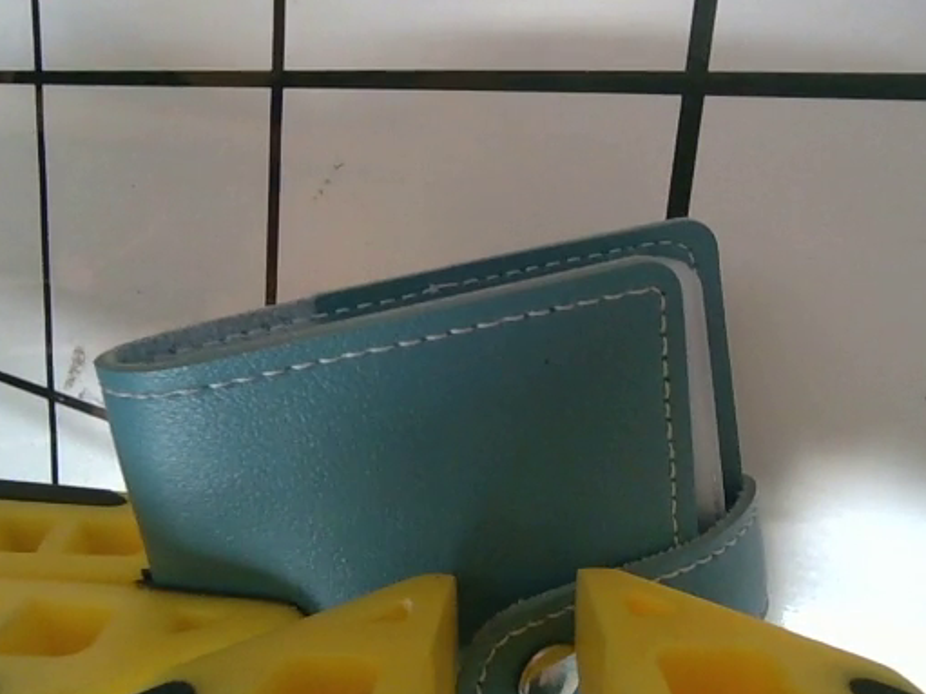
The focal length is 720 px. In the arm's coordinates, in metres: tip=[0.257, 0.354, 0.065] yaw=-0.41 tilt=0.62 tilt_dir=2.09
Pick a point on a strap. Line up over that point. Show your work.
Strap: at (548, 673)
Where the gripper would land: (517, 608)
Offset right in the picture ≈ 0.005 m
Offset up in the picture ≈ -0.007 m
Picture right, in the arm's axes = (cos(yaw), sin(yaw)) = (cos(-0.41), sin(-0.41)) = (0.917, -0.399)
Picture up, in the arm's axes = (-sin(yaw), cos(yaw)) = (0.399, 0.917)
Move = offset right * picture right + offset up * picture up = 0.005 * (0.917, -0.399) + (-0.007) * (0.399, 0.917) = (0.002, -0.008) m
New position = tip + move = (0.257, 0.354) + (0.002, -0.008) = (0.259, 0.346) m
Distance to move = sqrt(0.002^2 + (-0.008)^2) = 0.008 m
Lined up before the move (within 0.02 m)? 0.008 < 0.02, so yes
